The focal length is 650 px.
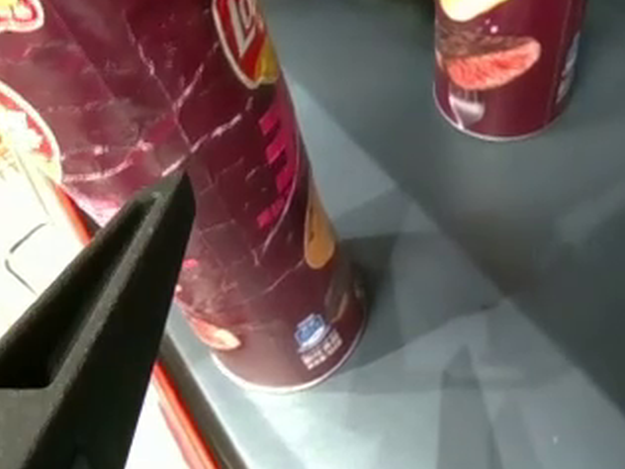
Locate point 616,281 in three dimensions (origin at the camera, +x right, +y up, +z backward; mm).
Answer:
(132, -21, -268)

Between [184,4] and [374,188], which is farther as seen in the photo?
[374,188]

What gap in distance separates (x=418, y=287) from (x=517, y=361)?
5.3cm

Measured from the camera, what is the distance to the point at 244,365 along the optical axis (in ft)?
0.843

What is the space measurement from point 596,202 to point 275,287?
0.168 m

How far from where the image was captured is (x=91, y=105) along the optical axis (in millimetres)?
134

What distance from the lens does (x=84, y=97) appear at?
0.435 feet

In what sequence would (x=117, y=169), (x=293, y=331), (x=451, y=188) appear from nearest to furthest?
(x=117, y=169)
(x=293, y=331)
(x=451, y=188)

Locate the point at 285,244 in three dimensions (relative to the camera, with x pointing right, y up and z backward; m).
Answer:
(-0.008, -0.003, -0.198)

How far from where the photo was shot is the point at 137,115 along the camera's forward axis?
0.139 m

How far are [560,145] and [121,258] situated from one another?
26.3 cm

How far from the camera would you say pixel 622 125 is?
30.8cm

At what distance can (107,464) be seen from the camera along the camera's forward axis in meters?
0.088

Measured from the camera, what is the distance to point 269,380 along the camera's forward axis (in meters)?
0.268

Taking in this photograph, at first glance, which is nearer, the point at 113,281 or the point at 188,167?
the point at 113,281

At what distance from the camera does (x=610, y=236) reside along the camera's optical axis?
28.0cm

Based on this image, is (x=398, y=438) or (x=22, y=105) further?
(x=398, y=438)

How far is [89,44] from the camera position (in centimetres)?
12.3

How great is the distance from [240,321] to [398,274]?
0.308 ft

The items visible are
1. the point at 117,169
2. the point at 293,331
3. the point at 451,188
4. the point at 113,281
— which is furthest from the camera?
the point at 451,188

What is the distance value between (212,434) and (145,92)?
0.184 meters

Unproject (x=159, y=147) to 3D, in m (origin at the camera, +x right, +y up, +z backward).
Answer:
(-0.033, 0.019, -0.147)

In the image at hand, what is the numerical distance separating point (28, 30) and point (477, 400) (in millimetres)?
205
